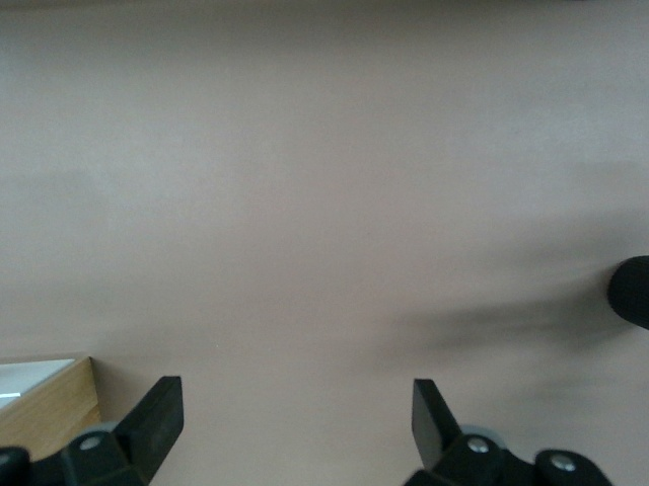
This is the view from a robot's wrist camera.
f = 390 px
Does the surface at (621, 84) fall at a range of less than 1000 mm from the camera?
yes
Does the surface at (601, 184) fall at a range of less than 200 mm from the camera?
no
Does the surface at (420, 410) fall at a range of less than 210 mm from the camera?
yes
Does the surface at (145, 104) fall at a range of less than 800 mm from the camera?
yes
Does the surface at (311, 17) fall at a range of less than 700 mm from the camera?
yes
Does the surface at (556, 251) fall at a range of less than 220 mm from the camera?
no
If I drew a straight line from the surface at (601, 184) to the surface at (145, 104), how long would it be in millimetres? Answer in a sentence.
The 3D distance between the surface at (601, 184) and the surface at (145, 104) comes to 623 mm.
